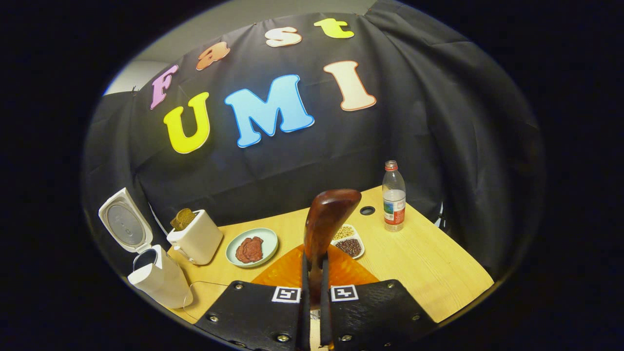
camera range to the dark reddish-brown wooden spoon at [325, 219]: 4 in
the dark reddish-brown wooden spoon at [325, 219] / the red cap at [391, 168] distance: 12 in
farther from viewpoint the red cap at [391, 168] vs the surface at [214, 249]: the surface at [214, 249]
